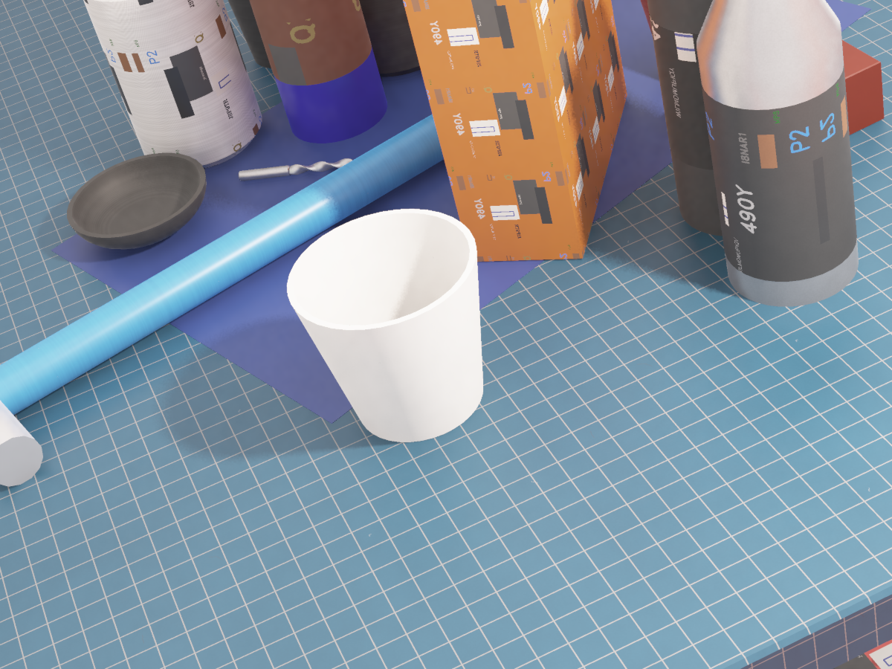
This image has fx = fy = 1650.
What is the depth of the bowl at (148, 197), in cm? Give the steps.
Real size ≈ 8.0 cm
Endpoints: (72, 227), (205, 176)
Apparent size = sqrt((205 - 72)^2 + (227 - 176)^2) = 142 px
Distance from the camera = focal length * real size / apparent size = 1650 * 8.0 / 142 = 93.0 cm
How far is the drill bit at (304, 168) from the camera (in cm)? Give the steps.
Real size ≈ 6.5 cm
Endpoints: (238, 176), (347, 163)
Apparent size = sqrt((347 - 238)^2 + (176 - 163)^2) = 110 px
Distance from the camera = focal length * real size / apparent size = 1650 * 6.5 / 110 = 97.5 cm
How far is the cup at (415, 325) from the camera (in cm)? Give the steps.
Real size ≈ 10.5 cm
Endpoints: (352, 220), (469, 416)
Apparent size = sqrt((469 - 352)^2 + (416 - 220)^2) = 228 px
Distance from the camera = focal length * real size / apparent size = 1650 * 10.5 / 228 = 76.0 cm
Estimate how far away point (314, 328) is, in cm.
70.8
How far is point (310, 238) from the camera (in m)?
0.894
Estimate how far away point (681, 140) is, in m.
0.795
